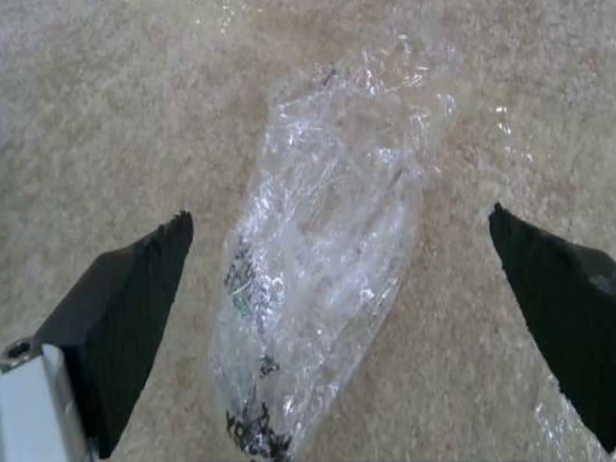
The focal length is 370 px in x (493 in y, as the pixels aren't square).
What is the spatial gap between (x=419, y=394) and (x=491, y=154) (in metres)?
0.110

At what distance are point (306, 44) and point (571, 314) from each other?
0.704ft

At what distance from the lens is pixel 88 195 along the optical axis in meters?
0.227

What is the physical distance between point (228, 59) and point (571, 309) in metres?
0.236

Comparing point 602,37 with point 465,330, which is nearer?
point 465,330

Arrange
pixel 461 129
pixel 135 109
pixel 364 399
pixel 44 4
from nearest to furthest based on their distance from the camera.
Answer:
pixel 364 399 < pixel 461 129 < pixel 135 109 < pixel 44 4

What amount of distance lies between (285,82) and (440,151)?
0.348ft

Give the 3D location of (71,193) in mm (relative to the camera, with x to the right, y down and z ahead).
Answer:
(-147, -17, 230)

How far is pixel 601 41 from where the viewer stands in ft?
0.738

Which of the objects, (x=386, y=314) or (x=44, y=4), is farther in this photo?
(x=44, y=4)

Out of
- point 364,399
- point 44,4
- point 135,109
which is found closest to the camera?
point 364,399

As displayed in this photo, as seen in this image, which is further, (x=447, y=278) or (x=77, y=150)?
(x=77, y=150)

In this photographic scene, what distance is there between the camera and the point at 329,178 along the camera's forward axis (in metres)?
0.201

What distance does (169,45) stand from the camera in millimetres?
277

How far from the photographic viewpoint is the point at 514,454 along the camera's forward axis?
0.145 metres

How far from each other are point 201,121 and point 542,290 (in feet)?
0.673

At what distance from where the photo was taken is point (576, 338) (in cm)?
8.5

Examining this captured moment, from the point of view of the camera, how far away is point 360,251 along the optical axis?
0.604 feet

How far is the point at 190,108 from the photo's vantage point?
24.6cm

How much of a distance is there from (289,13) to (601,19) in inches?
8.18

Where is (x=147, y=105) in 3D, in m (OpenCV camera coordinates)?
(-0.110, -0.065, 0.253)

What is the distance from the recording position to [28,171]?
0.242 m

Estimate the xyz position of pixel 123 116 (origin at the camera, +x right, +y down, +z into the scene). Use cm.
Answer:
(-12.6, -5.9, 25.2)
